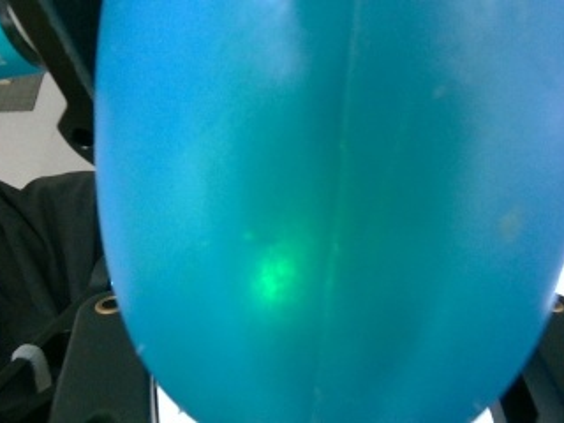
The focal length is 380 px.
**distance from camera to pixel x=302, y=120, in centimeters? Reply in plain English.**
It's 4.2 centimeters away.

**I'd like the distance from the camera to pixel x=115, y=358. Use centimeters. Reply in plain English.**
I'd say 6.3 centimeters.

**Depth-wise, which is further back, pixel x=388, y=27 or pixel x=51, y=143? Reply in plain English.**
Pixel x=51, y=143, it's more distant.

**What's the length of the vector from pixel x=23, y=126 to pixel x=51, y=143, in centimeters? Reply in plain English.**
~11.0 centimeters

